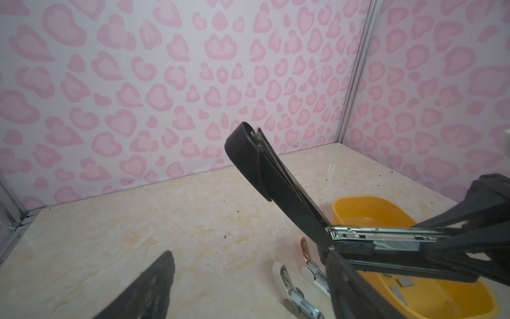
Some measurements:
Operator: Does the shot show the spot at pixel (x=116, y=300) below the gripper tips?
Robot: yes
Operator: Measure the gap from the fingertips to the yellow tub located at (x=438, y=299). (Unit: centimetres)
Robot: roughly 44.2 cm
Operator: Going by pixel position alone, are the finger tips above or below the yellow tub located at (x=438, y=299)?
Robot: above
